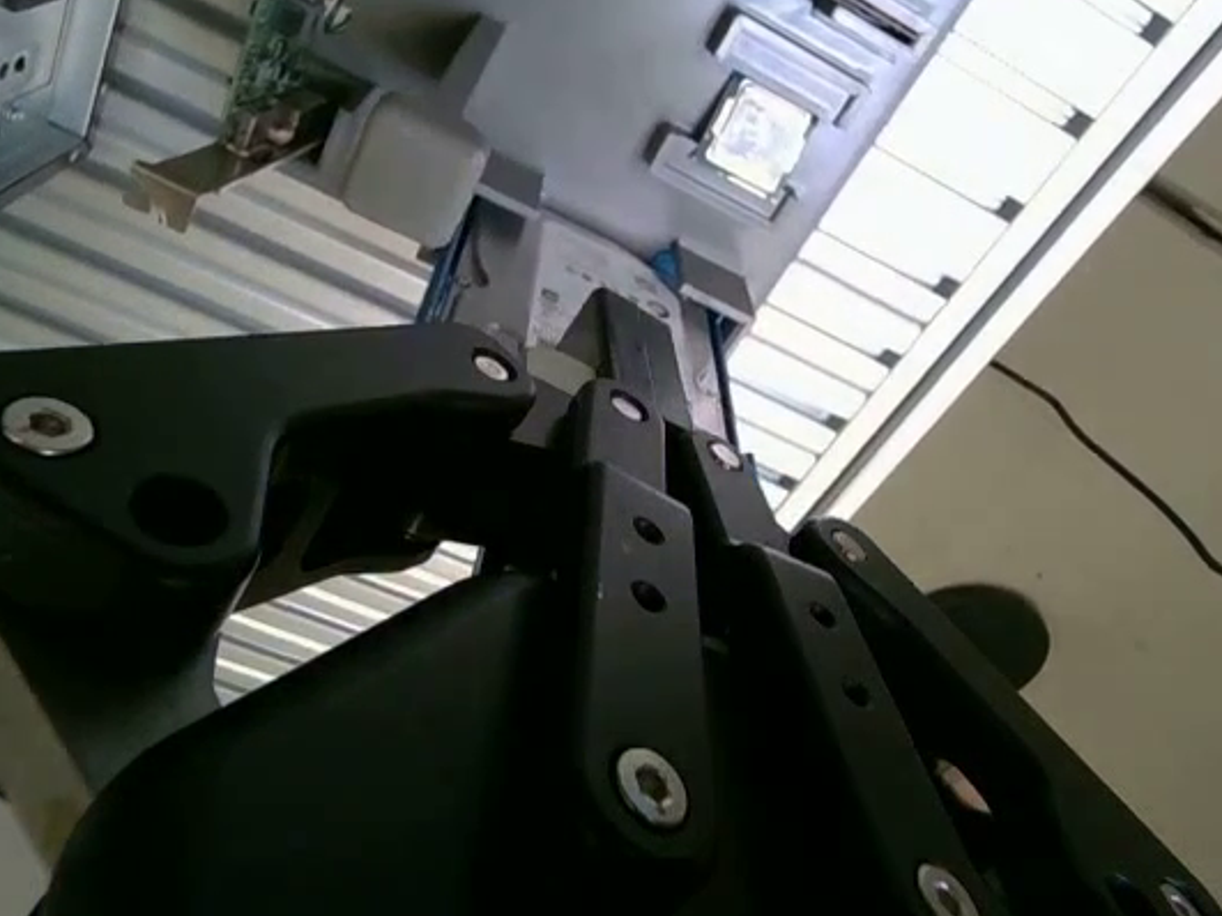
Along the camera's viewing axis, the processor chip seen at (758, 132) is 34 centimeters out.
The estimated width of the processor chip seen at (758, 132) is 4 centimeters.
